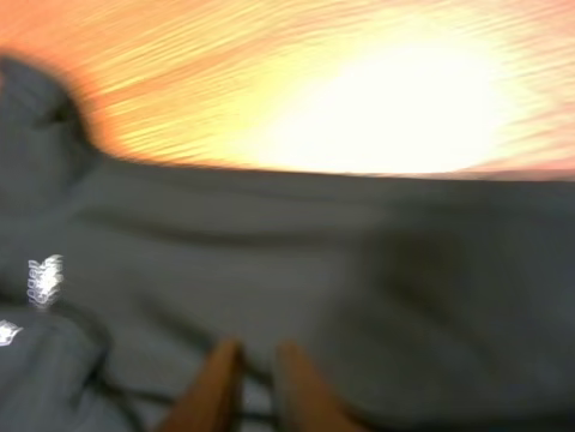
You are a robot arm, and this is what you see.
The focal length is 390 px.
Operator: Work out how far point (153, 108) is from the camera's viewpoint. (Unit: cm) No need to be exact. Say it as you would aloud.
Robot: twenty-nine centimetres
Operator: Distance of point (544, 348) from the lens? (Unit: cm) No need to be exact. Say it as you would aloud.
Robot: twenty-two centimetres
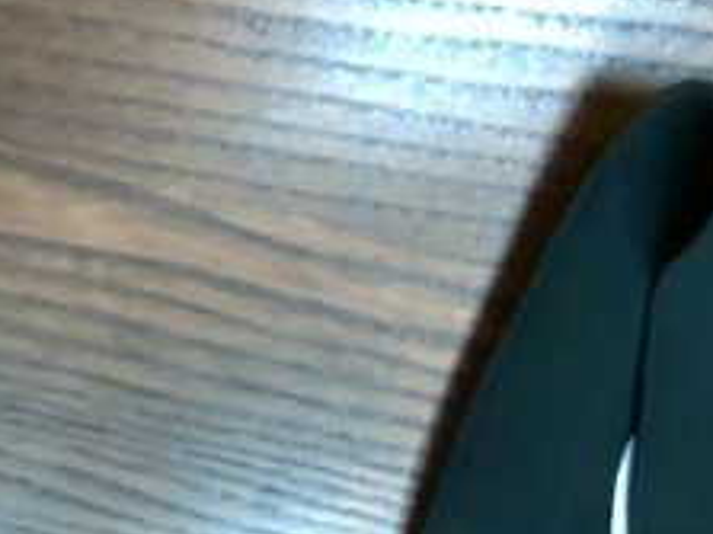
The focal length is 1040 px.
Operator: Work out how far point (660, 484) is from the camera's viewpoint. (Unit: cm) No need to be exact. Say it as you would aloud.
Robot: nineteen centimetres
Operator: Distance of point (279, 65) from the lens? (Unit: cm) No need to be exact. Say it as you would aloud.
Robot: seventeen centimetres
